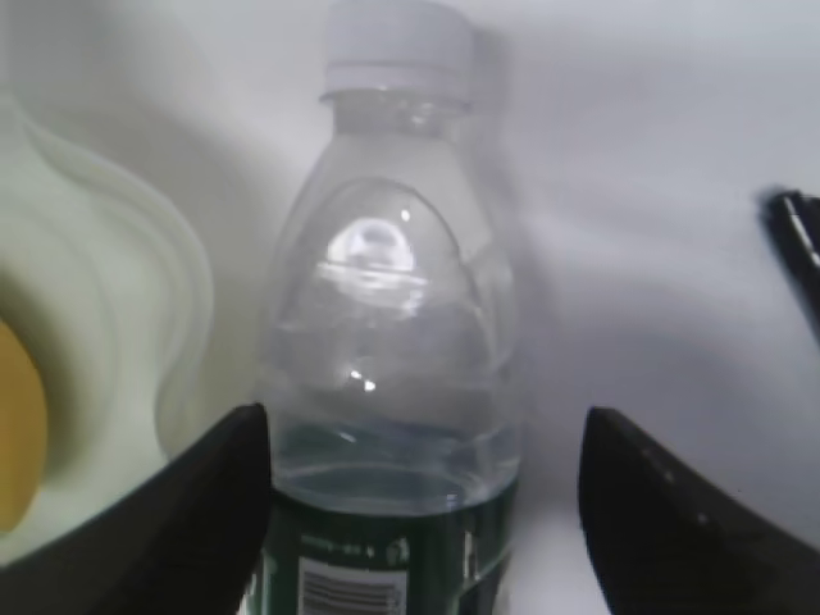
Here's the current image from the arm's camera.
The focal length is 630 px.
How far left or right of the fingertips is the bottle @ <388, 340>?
0.008m left.
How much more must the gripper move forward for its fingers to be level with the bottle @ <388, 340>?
0.039m.
